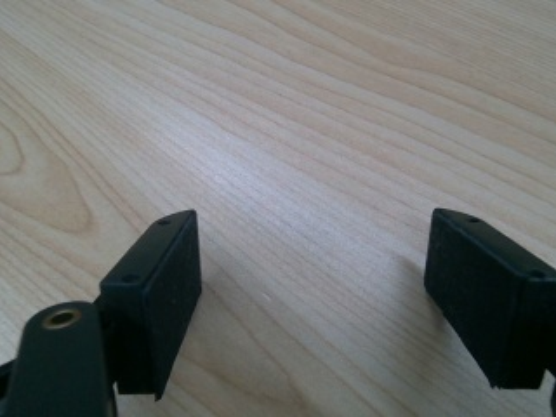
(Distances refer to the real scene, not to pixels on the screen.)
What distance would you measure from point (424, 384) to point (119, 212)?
0.333 feet

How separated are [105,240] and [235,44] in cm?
9.9

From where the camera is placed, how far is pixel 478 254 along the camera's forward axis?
0.07 metres

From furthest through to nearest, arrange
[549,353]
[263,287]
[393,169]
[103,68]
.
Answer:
[103,68] → [393,169] → [263,287] → [549,353]

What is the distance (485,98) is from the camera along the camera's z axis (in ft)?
0.48

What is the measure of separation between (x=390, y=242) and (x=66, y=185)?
0.349ft

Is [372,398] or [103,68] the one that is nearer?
[372,398]

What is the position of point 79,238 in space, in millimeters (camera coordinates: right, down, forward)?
(-61, 9, 116)

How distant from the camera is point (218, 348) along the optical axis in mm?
100

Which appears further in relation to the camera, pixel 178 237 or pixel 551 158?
pixel 551 158

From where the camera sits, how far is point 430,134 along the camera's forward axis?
138mm

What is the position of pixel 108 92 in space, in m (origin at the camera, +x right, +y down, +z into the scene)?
(-0.065, -0.045, 0.146)

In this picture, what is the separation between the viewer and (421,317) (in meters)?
0.10

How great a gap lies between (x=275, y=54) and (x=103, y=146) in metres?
0.08

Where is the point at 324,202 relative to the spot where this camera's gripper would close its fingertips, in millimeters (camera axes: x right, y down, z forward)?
(5, -8, 11)

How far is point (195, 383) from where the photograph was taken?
0.10 m

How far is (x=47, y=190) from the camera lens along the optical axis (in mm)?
124

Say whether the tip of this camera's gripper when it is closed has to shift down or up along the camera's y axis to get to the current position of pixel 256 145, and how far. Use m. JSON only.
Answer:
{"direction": "up", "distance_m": 0.029}

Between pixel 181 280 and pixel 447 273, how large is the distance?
0.06m

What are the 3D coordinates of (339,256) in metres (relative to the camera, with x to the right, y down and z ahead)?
(0.019, 0.014, 0.114)

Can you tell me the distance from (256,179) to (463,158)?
0.241ft

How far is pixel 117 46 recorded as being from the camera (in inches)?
6.32

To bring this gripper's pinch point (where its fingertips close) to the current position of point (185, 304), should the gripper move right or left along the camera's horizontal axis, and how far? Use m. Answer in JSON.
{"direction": "left", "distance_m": 0.030}

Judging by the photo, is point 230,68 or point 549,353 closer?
point 549,353

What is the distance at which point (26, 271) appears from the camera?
4.34 inches

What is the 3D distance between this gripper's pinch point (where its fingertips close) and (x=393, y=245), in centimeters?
2.6

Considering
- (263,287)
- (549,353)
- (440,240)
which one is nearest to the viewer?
(549,353)
